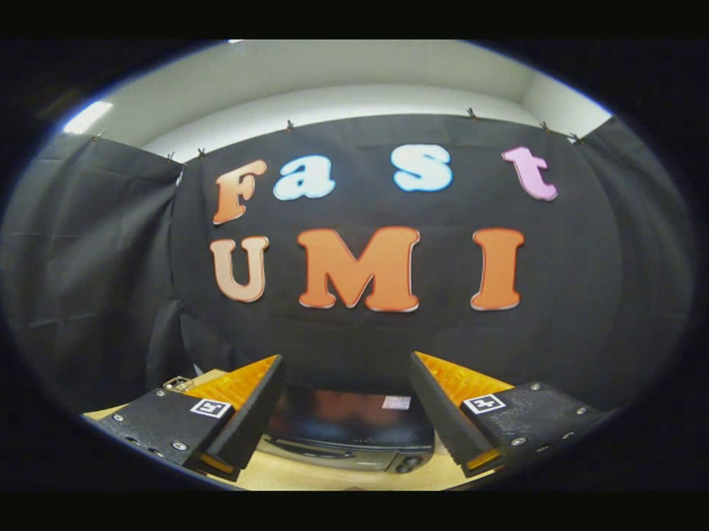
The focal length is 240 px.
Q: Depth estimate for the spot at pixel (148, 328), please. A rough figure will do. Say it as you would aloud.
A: seven hundred ninety-five millimetres
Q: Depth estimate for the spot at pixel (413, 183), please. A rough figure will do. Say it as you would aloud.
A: seven hundred thirty millimetres
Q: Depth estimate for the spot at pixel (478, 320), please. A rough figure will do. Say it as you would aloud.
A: six hundred sixty-four millimetres
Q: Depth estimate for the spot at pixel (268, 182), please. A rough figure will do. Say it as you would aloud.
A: eight hundred sixty-four millimetres
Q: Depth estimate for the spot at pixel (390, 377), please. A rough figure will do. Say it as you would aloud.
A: seven hundred seventeen millimetres
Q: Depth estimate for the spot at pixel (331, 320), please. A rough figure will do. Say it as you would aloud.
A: seven hundred seventy-six millimetres
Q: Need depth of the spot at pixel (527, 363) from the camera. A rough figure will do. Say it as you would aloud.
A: six hundred three millimetres
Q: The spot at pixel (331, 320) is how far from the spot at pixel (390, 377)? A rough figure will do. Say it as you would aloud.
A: three hundred millimetres
